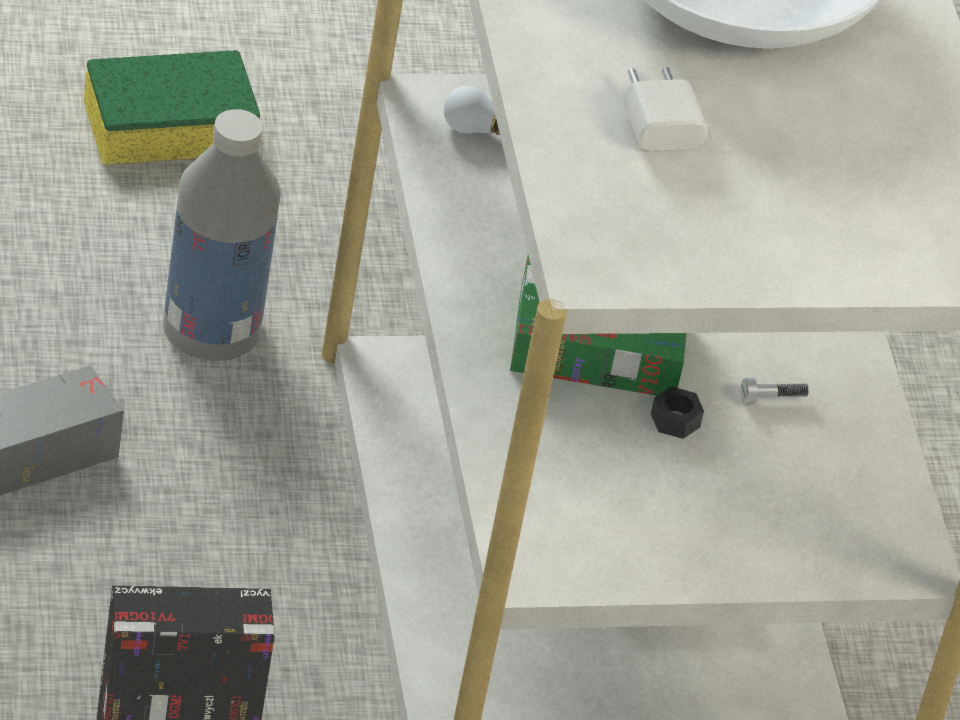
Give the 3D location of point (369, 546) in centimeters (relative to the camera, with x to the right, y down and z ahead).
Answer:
(-6.9, 11.7, 273.1)

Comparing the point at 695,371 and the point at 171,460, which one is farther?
the point at 171,460

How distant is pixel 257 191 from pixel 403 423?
177mm

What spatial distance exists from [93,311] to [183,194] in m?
0.13

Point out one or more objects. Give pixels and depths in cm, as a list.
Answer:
- charger [664, 113]: 231.3 cm
- bolt [770, 390]: 251.6 cm

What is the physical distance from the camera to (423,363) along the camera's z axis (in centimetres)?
283.4

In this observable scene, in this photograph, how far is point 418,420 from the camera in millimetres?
2796

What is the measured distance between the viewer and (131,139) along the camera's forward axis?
2.94 m

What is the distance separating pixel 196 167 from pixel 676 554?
496mm

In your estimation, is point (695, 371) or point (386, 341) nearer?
point (695, 371)

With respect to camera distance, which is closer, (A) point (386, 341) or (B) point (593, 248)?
(B) point (593, 248)

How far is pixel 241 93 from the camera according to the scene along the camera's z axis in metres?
2.97

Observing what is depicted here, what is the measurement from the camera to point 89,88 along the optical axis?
117.06 inches

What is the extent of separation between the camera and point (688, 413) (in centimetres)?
248.8

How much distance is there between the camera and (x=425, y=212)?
260.0 cm

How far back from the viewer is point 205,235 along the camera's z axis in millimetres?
2762

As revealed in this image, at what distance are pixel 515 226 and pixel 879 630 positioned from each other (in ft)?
1.21

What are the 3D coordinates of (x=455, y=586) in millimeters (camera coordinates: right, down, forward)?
(-15, 140, 2696)
